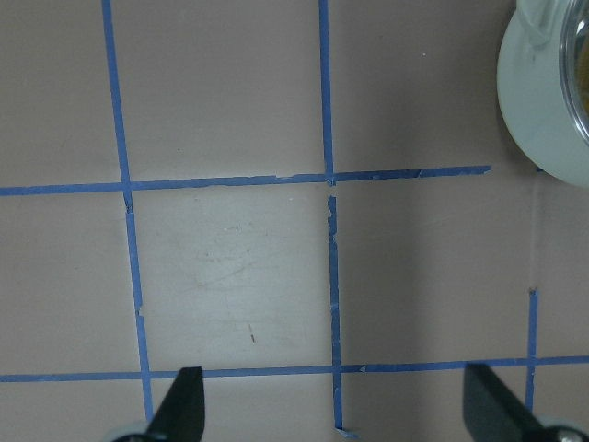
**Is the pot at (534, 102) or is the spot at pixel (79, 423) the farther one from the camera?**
The spot at pixel (79, 423).

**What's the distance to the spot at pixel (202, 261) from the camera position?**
Roughly 52.2 cm.

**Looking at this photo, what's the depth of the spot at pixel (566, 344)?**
Roughly 52.8 cm.

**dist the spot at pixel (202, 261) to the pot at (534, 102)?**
Roughly 39.5 cm.

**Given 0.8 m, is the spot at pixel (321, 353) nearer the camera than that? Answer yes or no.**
Yes.

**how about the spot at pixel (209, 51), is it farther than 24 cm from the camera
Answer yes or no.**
Yes.

